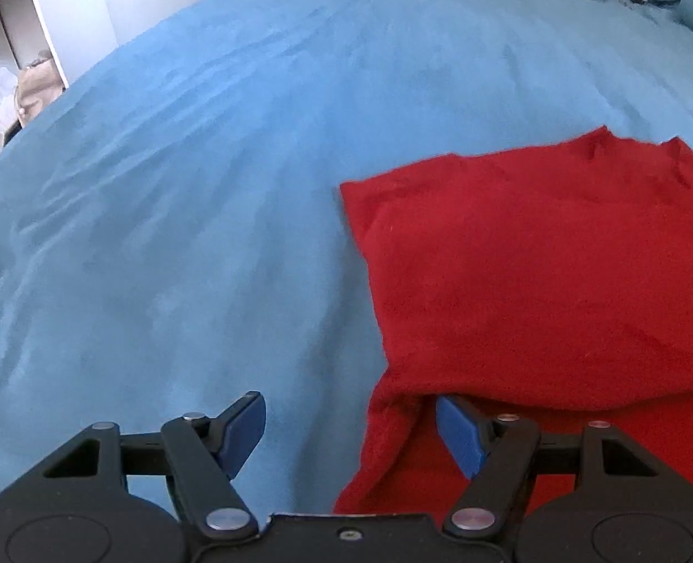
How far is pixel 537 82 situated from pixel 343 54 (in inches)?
7.91

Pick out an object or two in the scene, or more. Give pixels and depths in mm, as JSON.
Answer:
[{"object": "blue bed cover", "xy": [188, 196], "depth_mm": 256}, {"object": "small red garment", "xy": [566, 276], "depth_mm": 176}]

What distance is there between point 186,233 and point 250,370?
0.104 m

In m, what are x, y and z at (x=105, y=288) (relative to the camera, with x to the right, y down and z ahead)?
(-0.139, 0.002, 0.211)

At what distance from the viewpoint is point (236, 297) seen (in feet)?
0.659

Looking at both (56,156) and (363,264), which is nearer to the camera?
(363,264)

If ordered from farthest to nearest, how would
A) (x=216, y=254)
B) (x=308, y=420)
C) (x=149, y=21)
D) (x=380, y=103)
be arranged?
(x=149, y=21)
(x=380, y=103)
(x=216, y=254)
(x=308, y=420)

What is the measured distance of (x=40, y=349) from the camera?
0.188m

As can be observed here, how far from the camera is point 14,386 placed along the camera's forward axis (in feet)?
0.567

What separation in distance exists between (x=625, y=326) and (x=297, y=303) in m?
0.155

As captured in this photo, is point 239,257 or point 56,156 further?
point 56,156

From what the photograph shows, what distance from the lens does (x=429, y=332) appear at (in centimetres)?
16.7

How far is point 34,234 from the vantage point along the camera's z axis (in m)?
0.251

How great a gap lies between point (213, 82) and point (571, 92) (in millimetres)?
355

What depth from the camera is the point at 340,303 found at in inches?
7.66

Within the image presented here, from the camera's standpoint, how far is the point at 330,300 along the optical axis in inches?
7.72

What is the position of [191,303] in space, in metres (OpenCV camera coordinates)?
(-0.078, 0.010, 0.201)

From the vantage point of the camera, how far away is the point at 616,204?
0.209 m
